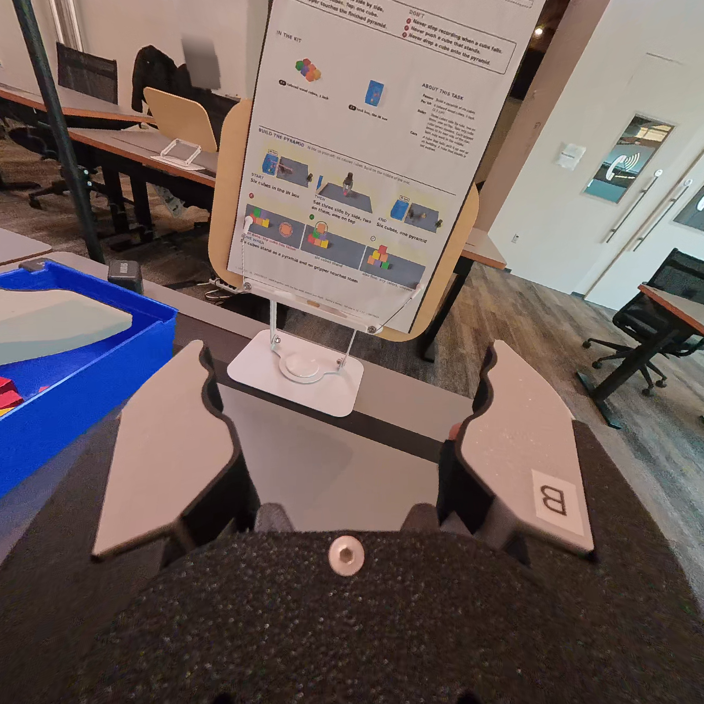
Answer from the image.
From where the camera sits, does the small black block located at x=124, y=272 lie nearer than the blue box located at x=87, y=388? (yes/no) No.
Give the 3D distance separating the black pole located at x=57, y=129 and point x=431, y=267. Answer in meters. About 0.718 meters.
Estimate, in the real 3D scene, the distance from the blue box located at x=87, y=388 to point x=601, y=125. Answer in meters. About 4.993 meters.
How far does the grey mat located at x=335, y=476 lie from the point of view of this shot? Answer in meters. About 0.408 meters.
what depth is point x=431, y=267 at
Answer in meters. About 0.403 meters.
Point x=53, y=120 nearer to the lens than point x=629, y=29? (yes/no) Yes.
In the actual world, the grey mat located at x=335, y=476 is how far from the small black block located at x=124, y=272? Answer in meters. About 0.523 meters.
